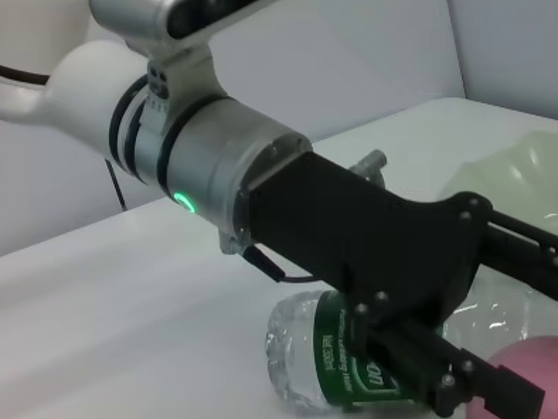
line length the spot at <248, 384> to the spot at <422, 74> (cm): 54
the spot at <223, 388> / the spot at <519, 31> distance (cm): 50
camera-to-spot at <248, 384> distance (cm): 50
